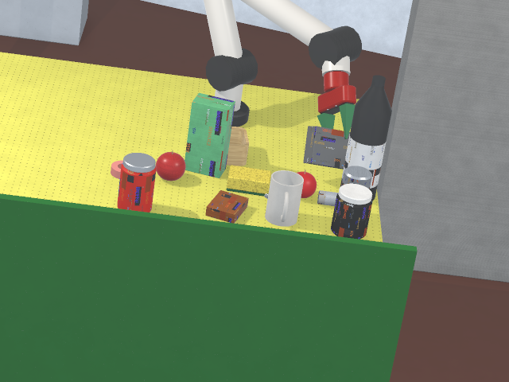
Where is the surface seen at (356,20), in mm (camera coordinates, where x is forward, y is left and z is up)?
(6662, -448, 748)

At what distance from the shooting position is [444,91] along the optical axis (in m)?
4.752

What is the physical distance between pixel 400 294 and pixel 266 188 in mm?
616

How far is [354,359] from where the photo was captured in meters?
3.168

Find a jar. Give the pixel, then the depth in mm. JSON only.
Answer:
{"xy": [351, 211], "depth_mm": 3439}

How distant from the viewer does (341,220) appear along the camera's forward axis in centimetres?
345.9

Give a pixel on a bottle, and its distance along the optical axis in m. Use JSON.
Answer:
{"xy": [370, 131], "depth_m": 3.559}

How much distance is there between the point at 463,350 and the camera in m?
4.672

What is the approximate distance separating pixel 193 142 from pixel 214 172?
0.090m

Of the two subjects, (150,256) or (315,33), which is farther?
(315,33)

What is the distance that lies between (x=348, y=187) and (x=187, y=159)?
427mm

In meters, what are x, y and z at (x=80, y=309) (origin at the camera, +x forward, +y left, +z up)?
(3.124, 0.357, -0.244)

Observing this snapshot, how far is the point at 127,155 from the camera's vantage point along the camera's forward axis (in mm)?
3425

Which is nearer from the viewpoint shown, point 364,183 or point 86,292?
point 86,292

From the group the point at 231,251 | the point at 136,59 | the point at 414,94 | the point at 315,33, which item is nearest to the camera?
the point at 231,251

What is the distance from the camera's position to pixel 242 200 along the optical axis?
11.583 feet

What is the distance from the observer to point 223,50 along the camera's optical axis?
3859mm

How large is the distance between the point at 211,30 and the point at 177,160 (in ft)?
1.448

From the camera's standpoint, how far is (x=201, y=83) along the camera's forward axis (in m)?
4.140
